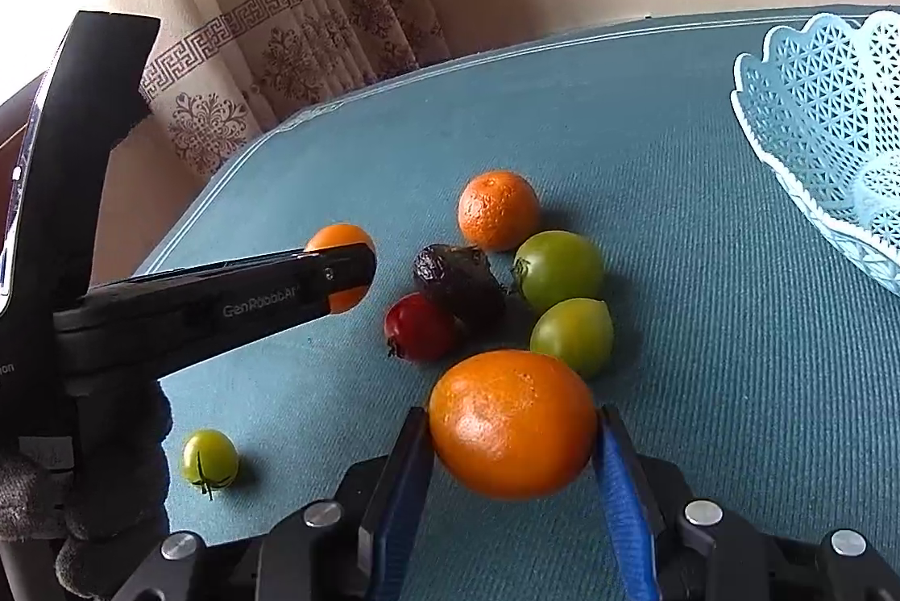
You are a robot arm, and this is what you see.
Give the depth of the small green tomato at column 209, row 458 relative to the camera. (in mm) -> 185mm.
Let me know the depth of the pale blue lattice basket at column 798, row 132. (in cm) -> 19.1cm.
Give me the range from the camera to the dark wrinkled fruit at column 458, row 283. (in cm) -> 19.0cm.
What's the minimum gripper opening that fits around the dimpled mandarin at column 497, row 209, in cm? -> 3.9cm.
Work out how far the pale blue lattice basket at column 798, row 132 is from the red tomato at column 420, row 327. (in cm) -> 18.9cm.
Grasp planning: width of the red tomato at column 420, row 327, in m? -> 0.030m.
